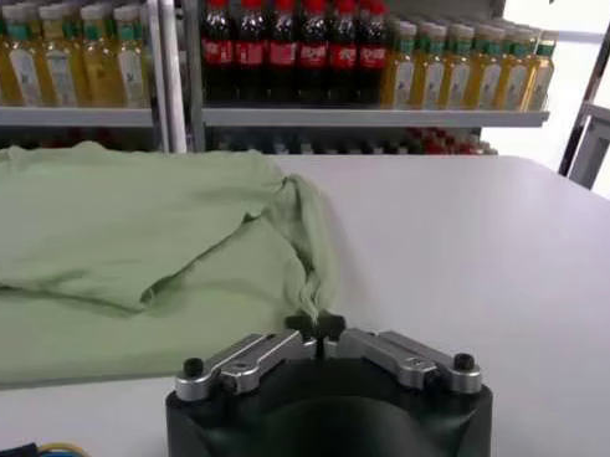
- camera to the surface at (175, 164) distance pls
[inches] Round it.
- 17 in
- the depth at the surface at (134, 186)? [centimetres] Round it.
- 38 cm
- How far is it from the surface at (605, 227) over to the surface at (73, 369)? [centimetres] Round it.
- 41 cm
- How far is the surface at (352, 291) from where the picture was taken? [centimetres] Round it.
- 26 cm
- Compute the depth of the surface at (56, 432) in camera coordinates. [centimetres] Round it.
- 16 cm
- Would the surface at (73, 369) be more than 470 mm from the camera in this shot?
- no
